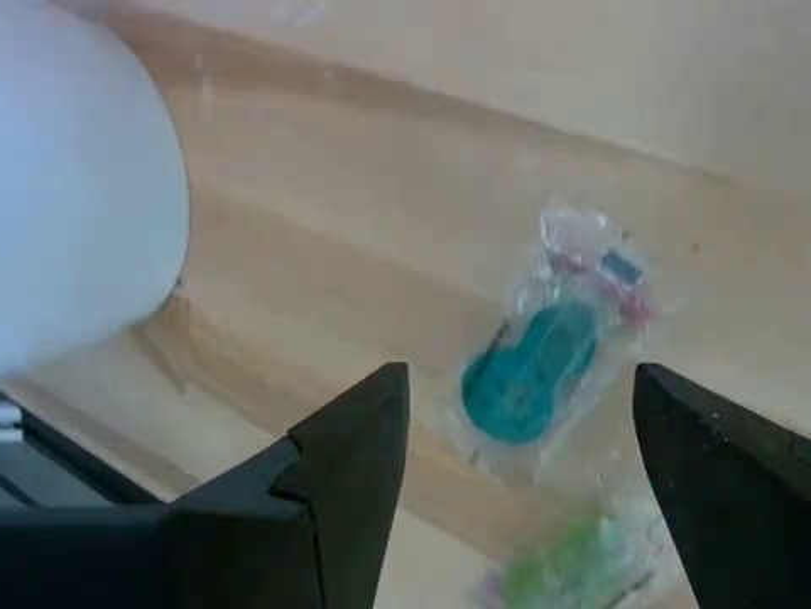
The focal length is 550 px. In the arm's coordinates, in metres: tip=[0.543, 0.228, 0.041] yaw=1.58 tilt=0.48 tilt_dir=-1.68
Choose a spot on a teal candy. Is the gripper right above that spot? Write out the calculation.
Teal candy: at (514, 378)
Spot straight below the gripper: (580, 348)
Offset right in the picture ≈ -0.016 m
Offset up in the picture ≈ -0.010 m
Picture right, in the arm's axes = (cos(yaw), sin(yaw)) = (cos(1.58), sin(1.58)) = (-0.009, 1.000)
Picture up, in the arm's axes = (-sin(yaw), cos(yaw)) = (-1.000, -0.009)
Move = offset right * picture right + offset up * picture up = -0.016 * (-0.009, 1.000) + (-0.010) * (-1.000, -0.009) = (0.010, -0.016) m
Target = tip + move = (0.543, 0.228) + (0.010, -0.016) = (0.553, 0.212) m
Distance to move = sqrt(0.010^2 + (-0.016)^2) = 0.019 m
Lined up (within 0.02 m)? 0.019 < 0.02, so yes
